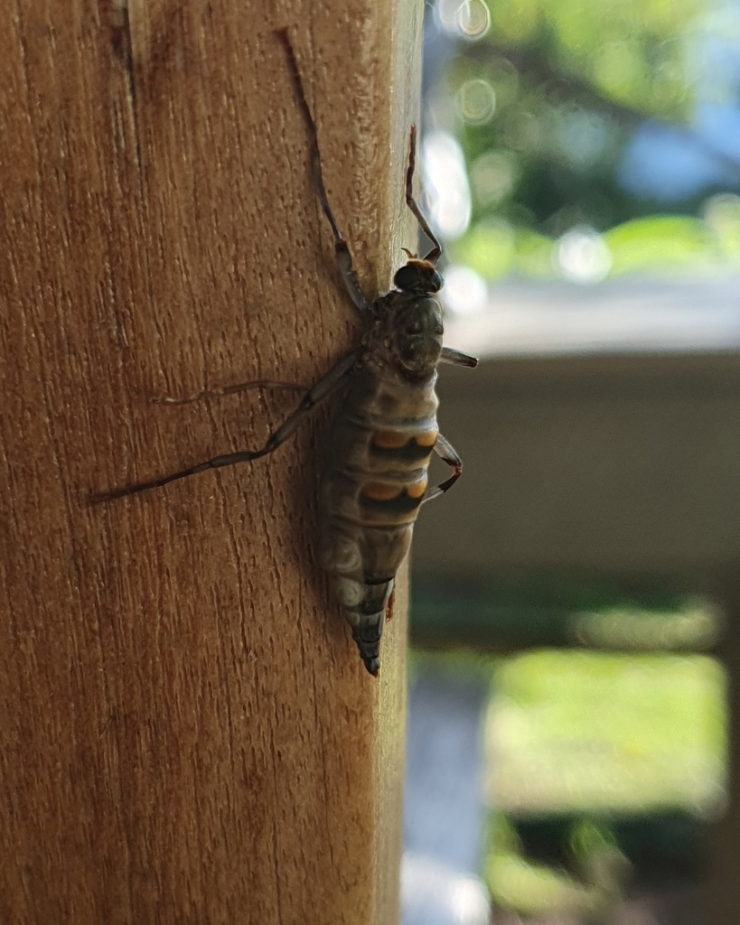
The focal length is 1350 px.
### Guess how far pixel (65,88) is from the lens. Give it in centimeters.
6.1cm

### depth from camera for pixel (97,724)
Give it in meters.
0.067m

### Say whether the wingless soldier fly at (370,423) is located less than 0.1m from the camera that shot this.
yes

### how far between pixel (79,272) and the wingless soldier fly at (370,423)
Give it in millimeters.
18mm

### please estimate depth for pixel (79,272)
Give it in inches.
2.5in

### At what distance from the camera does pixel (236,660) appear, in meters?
0.066m

